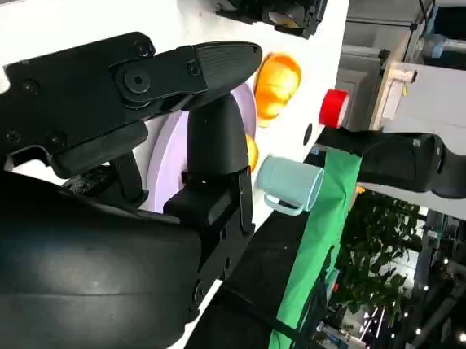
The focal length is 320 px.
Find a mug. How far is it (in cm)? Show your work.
Pixel: (291, 181)
Opposite edges: (256, 178), (318, 194)
Span in pixels = √((318 - 256)² + (194 - 178)²) = 64 px
Actual span ≈ 11.5 cm
Distance from the camera = focal length × actual span / span in pixels = 320 × 11.5 / 64 = 57.5 cm
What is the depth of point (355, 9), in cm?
252.6
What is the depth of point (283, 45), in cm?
46.5
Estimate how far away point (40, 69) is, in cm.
6.5
